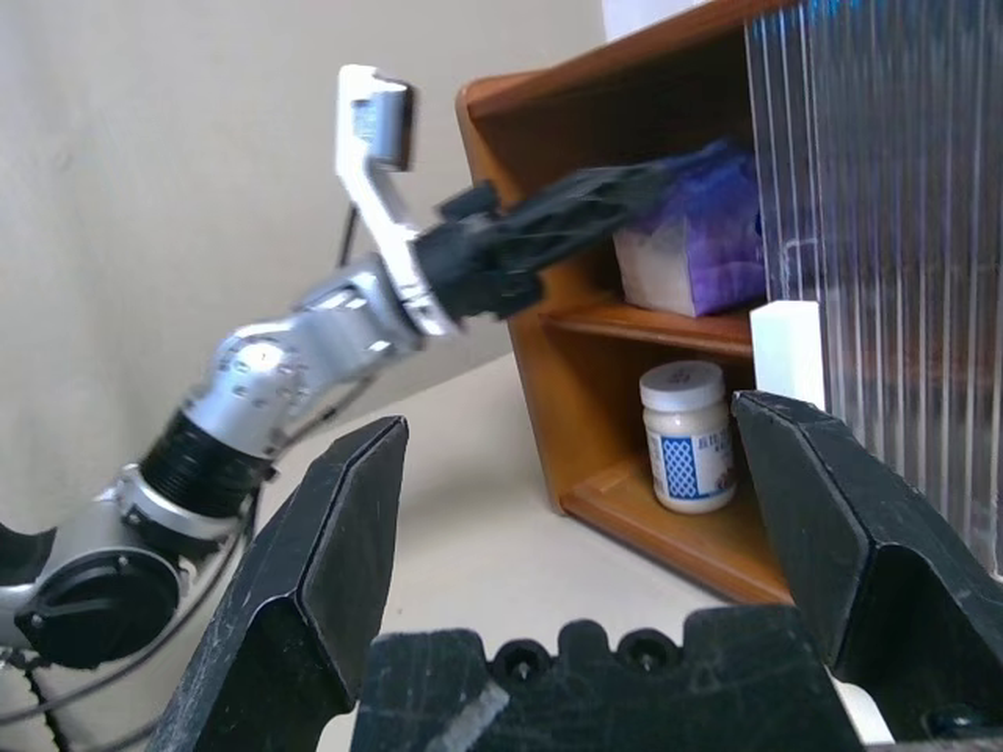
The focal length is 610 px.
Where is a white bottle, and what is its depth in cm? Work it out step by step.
Pixel: (687, 423)
Opposite edges: (679, 362), (699, 512)
Apparent size = √((699 - 679)² + (512 - 362)²) = 151 px
Real size ≈ 10.6 cm
Distance = focal length · real size / apparent size = 610 · 10.6 / 151 = 42.8 cm
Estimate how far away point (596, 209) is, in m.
0.308
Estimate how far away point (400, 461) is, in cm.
10.8
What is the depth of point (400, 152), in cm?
29.7
